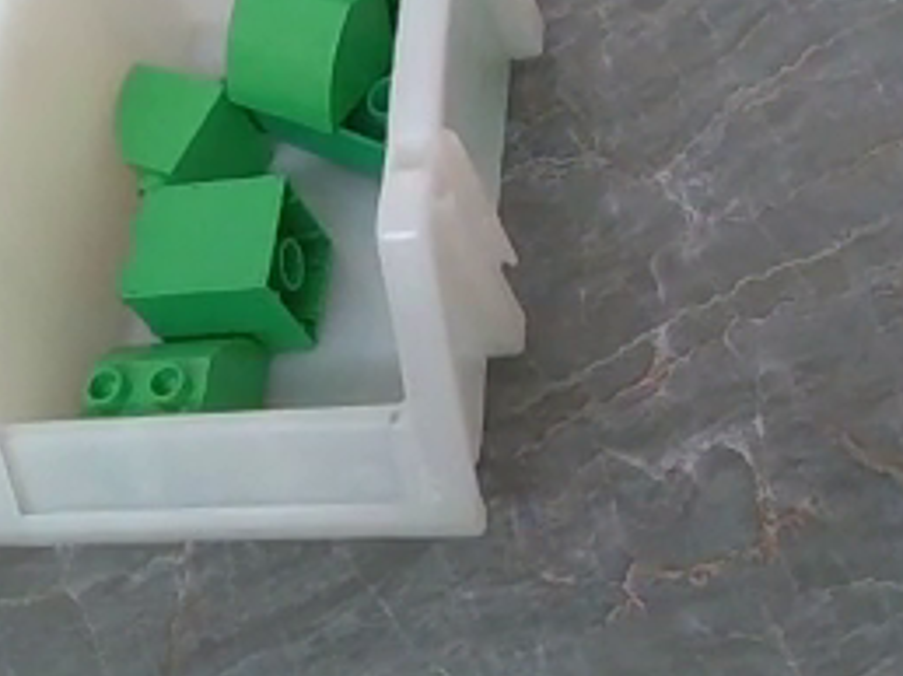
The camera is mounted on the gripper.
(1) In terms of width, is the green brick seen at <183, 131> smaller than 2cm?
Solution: nope
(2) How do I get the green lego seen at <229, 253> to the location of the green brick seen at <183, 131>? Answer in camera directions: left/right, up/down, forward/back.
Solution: 1.6cm to the left, 3.2cm up and 2.7cm forward
